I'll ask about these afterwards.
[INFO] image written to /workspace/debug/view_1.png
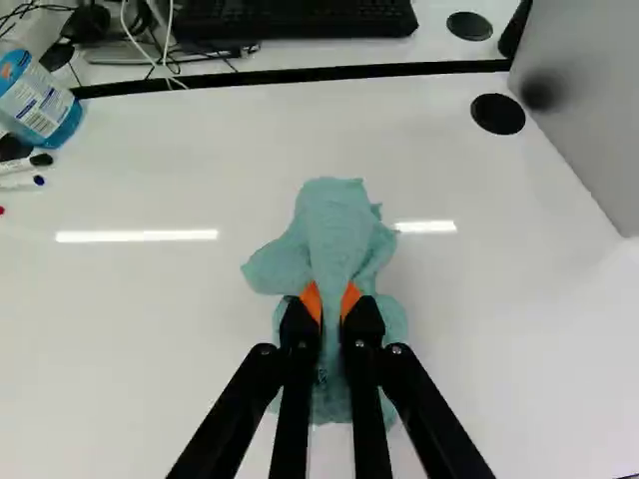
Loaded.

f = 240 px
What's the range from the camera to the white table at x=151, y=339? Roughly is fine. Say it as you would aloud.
eleven inches
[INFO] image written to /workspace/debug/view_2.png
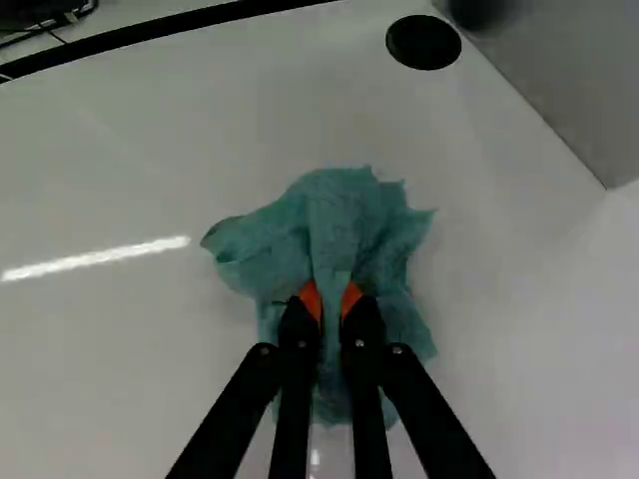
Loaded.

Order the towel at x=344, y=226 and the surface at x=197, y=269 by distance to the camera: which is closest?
the towel at x=344, y=226
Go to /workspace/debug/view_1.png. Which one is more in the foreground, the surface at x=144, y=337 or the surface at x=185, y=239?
the surface at x=144, y=337
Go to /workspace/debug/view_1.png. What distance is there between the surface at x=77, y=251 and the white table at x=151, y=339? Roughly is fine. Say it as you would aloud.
seven inches
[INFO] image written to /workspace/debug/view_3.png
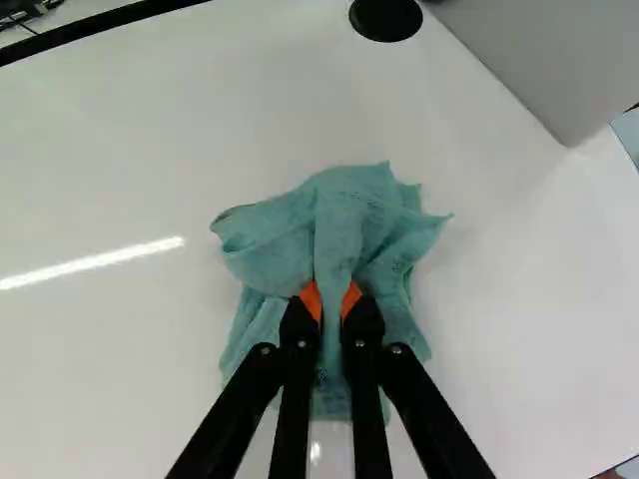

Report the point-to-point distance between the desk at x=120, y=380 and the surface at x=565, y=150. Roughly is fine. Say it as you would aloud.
eighteen inches
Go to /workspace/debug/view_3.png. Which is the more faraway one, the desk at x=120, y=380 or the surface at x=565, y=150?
the surface at x=565, y=150
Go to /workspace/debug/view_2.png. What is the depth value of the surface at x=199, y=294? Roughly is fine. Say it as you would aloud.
eight inches
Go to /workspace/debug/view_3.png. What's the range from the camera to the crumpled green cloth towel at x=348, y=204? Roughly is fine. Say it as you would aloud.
seven inches
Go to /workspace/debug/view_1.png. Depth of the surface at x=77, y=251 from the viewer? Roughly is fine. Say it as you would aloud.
twelve inches
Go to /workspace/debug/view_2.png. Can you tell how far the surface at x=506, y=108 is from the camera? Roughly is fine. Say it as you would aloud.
ten inches
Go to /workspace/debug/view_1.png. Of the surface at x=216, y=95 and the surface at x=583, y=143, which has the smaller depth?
the surface at x=583, y=143
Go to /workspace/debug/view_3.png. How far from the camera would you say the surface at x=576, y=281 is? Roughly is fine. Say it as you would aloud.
eight inches
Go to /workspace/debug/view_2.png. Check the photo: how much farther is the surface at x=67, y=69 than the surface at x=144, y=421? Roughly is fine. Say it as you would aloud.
four inches
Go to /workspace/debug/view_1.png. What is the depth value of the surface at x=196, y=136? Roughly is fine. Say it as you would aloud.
fifteen inches
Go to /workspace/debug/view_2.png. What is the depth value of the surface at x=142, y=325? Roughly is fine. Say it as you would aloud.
eight inches
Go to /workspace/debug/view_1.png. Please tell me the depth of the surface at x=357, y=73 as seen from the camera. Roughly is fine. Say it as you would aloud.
seventeen inches
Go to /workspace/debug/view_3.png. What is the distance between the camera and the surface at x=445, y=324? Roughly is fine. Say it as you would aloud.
eight inches
